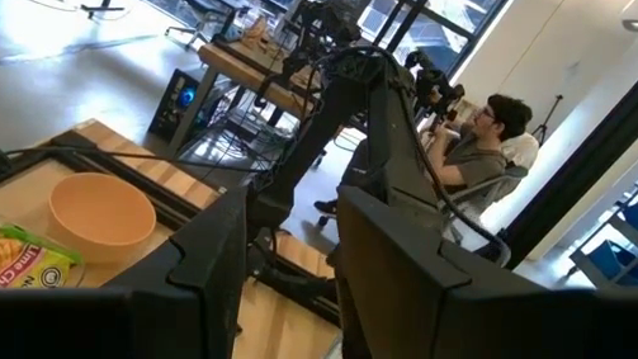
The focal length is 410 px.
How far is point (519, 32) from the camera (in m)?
3.99
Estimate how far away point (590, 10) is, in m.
3.77
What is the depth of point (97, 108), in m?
2.69
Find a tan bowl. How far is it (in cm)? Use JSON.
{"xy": [100, 211], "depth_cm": 61.9}
